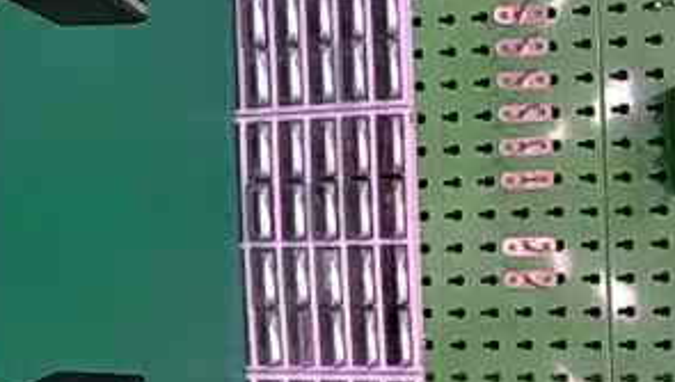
Prompt: Say the depth of the spot at pixel (580, 30). No need to be exact. Use a full sentence.
Response: The depth at the spot at pixel (580, 30) is 657 millimeters.

Prompt: Order the spot at pixel (618, 236) and the spot at pixel (85, 124) by distance to the camera: which is closest? Use a full sentence.
Response: For the spot at pixel (618, 236) versus the spot at pixel (85, 124), closer to the camera is the spot at pixel (85, 124).

Prompt: How far does the camera sit from the spot at pixel (250, 188)? No need to be exact. Use a full sentence.
Response: Looking through the camera, the spot at pixel (250, 188) is about 649 millimeters away.

Prompt: please estimate depth for the spot at pixel (149, 191)
No need to be exact. Use a full sentence.
Response: The camera sees the spot at pixel (149, 191) at a depth of 472 millimeters.

Prompt: Is distance camera to the spot at pixel (236, 161) smaller than 1000 millimeters? (yes/no)
Response: yes

